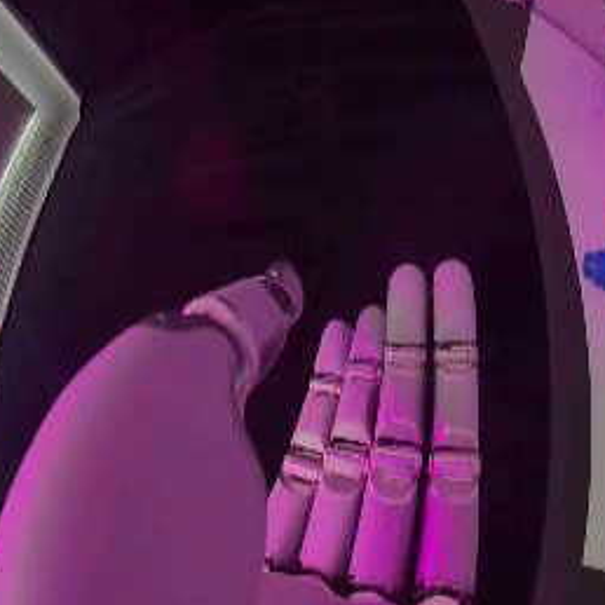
How far into the scene is the surface at <296, 139>, counting from the camera? [centimeters] Leave out the unit.
Answer:
80.9
Please give distance of the surface at <102, 174> from the surface at <8, 158>. [centimeters] Leave out the unit.
Answer:
65.8
What's the z-distance of the surface at <97, 158> from the camera? [centimeters] Leave out the unit.
Answer:
110.1
Tell me the distance from the viewpoint to the surface at <102, 174>. [centimeters] Leave out the unit.
Answer:
104.1
